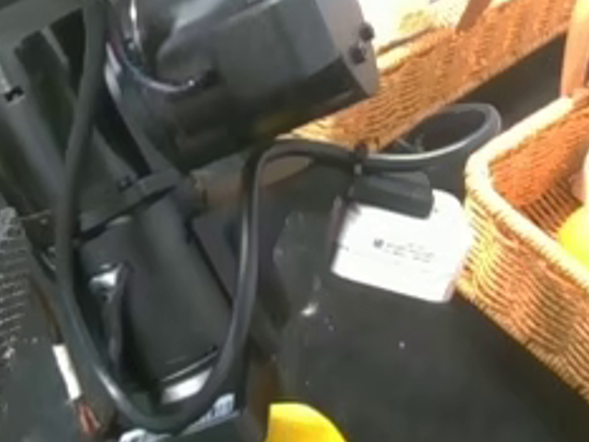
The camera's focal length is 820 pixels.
[request] Compute the norm of the vector from the surface at x=309, y=13 to the surface at x=218, y=311.
(1) 0.682 m (2) 0.097 m (3) 0.186 m (4) 0.356 m
[reply] 2
[request] Say how far the surface at x=231, y=407 is from the surface at x=587, y=173.
(1) 0.430 m (2) 0.278 m
[reply] 2
[request] Need depth of the surface at x=231, y=407 from the camera.
(1) 0.246 m (2) 0.118 m (3) 1.067 m (4) 0.513 m
[reply] 1
[request] How far into the scene is the surface at x=193, y=375, counting from the camera?
(1) 0.914 m (2) 0.484 m (3) 1.724 m (4) 0.257 m
[reply] 4
[request] For this image, determine the depth of the surface at x=309, y=13.
(1) 0.209 m (2) 0.347 m (3) 0.126 m (4) 0.076 m
[reply] 1
[request] From the camera, how far is the surface at x=251, y=208?
(1) 0.127 m (2) 0.234 m
[reply] 2
